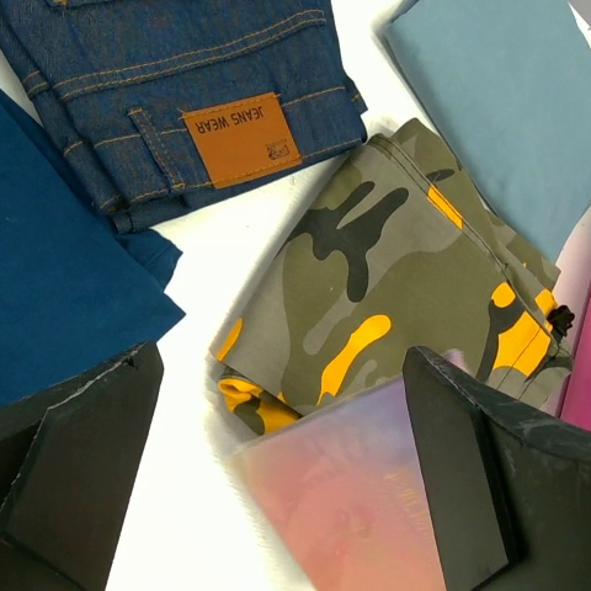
Distance from the claw tips to the light blue cloth located at column 505, row 74 is estimated at 42.3 centimetres.
The camouflage garment located at column 398, row 261 appears at a camera distance of 36.8 centimetres.
The lateral offset of the camouflage garment located at column 398, row 261 from the gripper fingertips is 8.1 centimetres to the right.
